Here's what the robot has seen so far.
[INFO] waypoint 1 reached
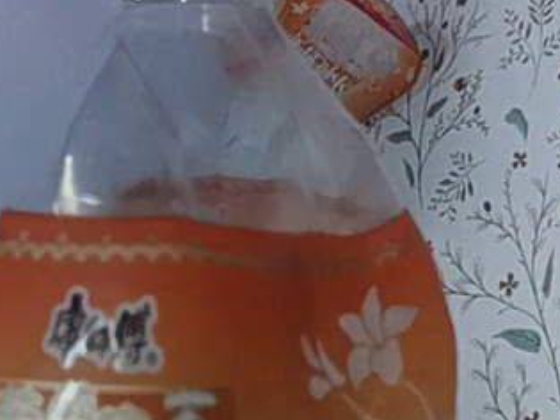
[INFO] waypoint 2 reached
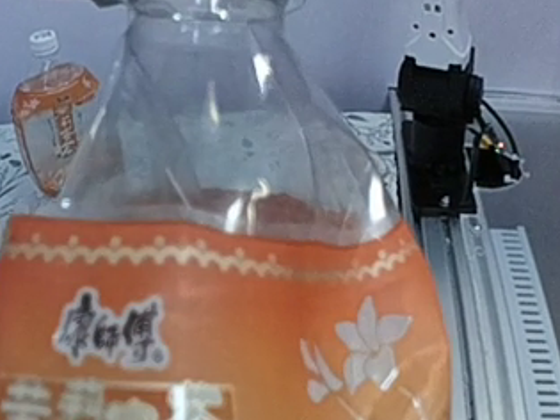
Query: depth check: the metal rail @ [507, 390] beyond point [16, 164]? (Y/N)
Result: N
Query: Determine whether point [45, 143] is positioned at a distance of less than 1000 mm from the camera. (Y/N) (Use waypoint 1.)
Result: Y
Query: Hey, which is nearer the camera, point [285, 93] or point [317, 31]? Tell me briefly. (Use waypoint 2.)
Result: Should be point [285, 93].
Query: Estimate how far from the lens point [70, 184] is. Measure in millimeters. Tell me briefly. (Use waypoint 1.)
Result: Roughly 62 mm.
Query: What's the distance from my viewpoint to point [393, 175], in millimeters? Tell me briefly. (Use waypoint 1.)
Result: 476 mm or so.
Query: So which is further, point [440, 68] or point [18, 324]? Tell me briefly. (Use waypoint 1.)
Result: It would be point [440, 68].
